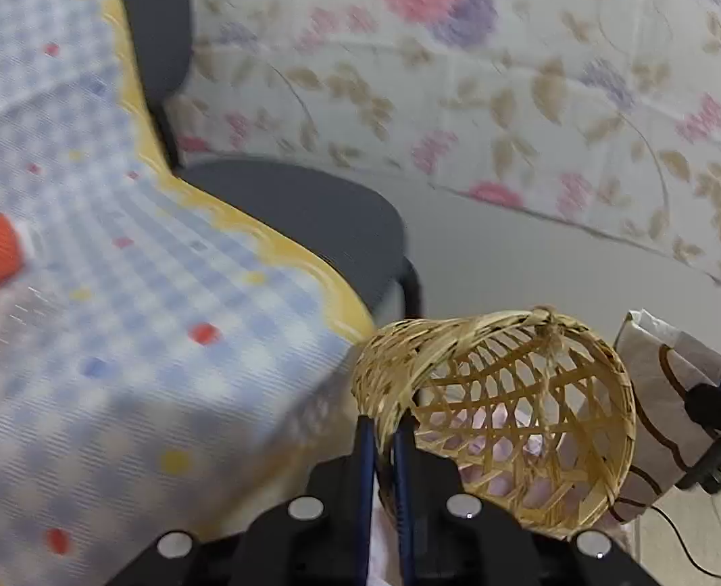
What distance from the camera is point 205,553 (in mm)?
63

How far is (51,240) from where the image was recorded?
336 mm

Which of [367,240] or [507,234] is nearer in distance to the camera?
[367,240]

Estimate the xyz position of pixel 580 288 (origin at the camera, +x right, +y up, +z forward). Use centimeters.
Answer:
(31.3, 1.0, 53.7)

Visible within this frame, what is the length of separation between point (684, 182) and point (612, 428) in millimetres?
457

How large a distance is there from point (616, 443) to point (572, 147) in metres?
0.429

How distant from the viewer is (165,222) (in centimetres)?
34.4

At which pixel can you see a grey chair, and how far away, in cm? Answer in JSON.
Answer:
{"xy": [301, 209], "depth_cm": 34.2}

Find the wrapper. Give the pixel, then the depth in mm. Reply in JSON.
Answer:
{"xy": [660, 405], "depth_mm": 153}

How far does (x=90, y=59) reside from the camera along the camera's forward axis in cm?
34.6

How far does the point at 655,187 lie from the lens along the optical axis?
0.416m

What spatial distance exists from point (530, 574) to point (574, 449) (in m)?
0.097

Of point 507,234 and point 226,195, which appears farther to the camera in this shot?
point 507,234

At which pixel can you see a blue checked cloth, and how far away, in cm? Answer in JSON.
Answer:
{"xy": [78, 345], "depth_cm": 21.5}

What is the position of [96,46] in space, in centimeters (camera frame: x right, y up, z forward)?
(-30.4, 28.9, 34.5)

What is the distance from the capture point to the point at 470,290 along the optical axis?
2.021 feet

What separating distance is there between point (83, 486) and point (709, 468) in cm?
91.4

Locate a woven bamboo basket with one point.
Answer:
(511, 418)

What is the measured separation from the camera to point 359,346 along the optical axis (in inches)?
10.45

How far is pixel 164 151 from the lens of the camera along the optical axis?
0.465 m

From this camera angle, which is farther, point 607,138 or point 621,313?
point 621,313
